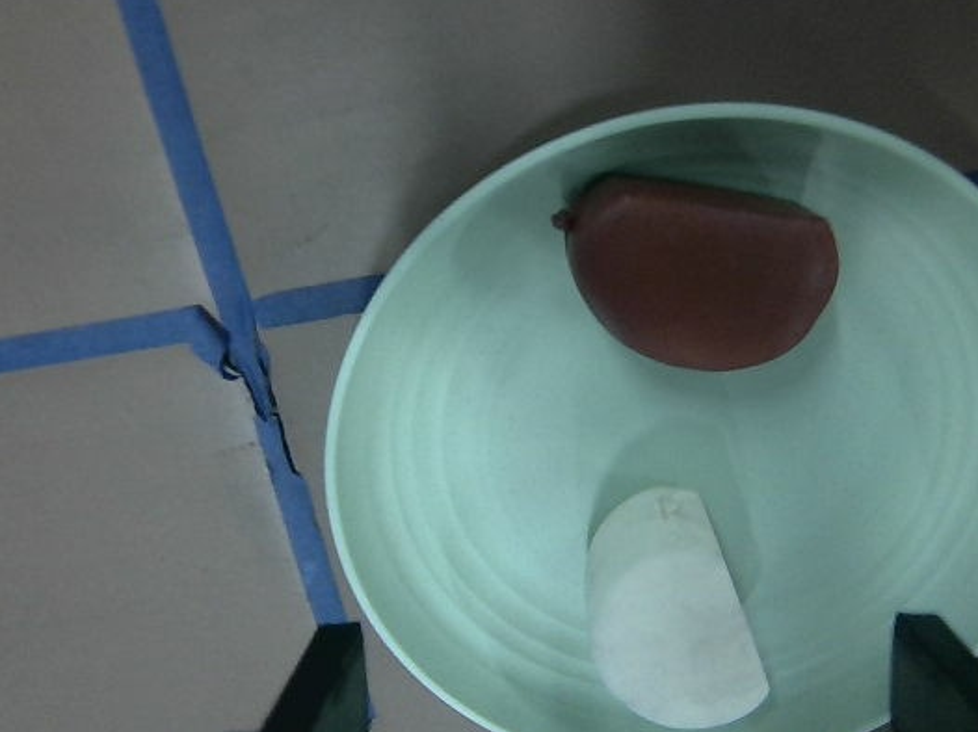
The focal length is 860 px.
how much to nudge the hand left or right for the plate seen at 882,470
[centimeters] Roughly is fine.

8 centimeters to the right

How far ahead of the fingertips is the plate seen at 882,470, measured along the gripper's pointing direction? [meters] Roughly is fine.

0.09 meters

